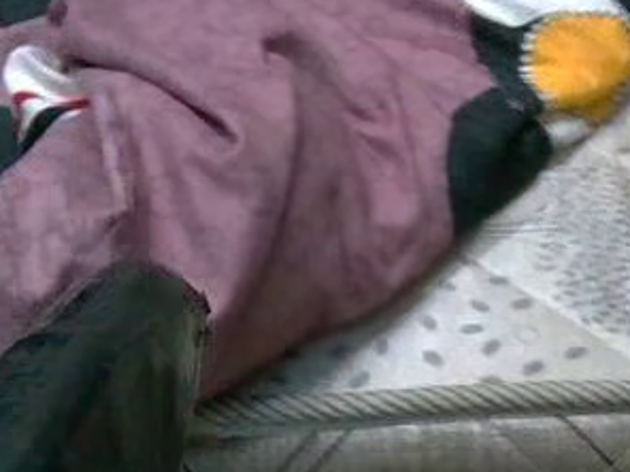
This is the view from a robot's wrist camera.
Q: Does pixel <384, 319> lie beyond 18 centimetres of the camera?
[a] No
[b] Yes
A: [b] Yes
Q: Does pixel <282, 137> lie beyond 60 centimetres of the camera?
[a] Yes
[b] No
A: [b] No
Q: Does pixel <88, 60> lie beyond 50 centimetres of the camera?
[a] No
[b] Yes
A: [a] No
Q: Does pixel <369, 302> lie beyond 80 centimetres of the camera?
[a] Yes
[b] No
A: [b] No
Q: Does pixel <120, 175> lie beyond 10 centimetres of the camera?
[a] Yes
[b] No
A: [a] Yes
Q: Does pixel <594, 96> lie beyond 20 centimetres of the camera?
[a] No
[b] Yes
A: [b] Yes
